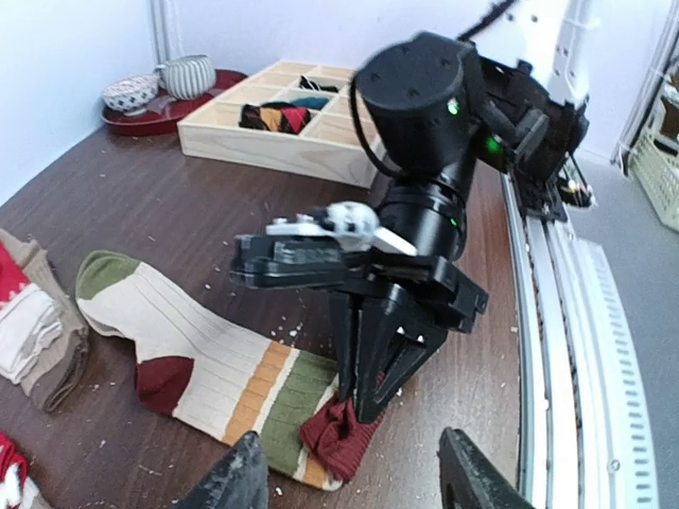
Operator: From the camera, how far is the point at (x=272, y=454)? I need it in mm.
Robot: 199
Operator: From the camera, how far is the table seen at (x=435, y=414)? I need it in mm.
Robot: 233
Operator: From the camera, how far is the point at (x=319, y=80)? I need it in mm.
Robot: 569
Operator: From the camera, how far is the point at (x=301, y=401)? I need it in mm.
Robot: 227
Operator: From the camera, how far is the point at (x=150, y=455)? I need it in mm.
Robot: 192
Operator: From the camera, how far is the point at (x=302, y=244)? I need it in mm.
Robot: 158
